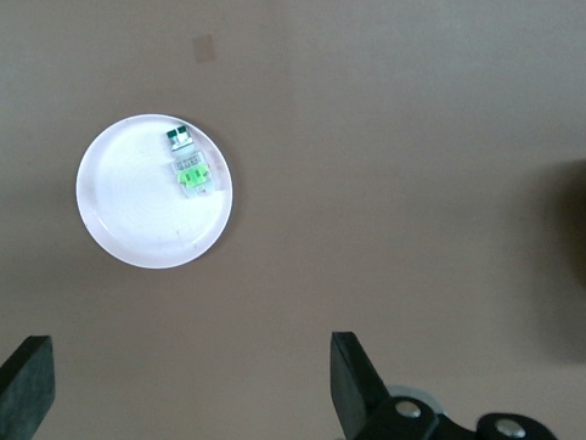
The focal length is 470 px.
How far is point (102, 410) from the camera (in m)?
0.617
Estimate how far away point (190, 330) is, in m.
0.596
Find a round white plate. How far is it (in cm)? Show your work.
Pixel: (136, 209)
Opposite edges: (77, 191), (231, 191)
Span in the image = 231 - 77 = 154 px
Real span ≈ 18.4 cm
Distance = focal length · real span / span in the image = 470 · 18.4 / 154 = 56.2 cm
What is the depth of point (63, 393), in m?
0.616
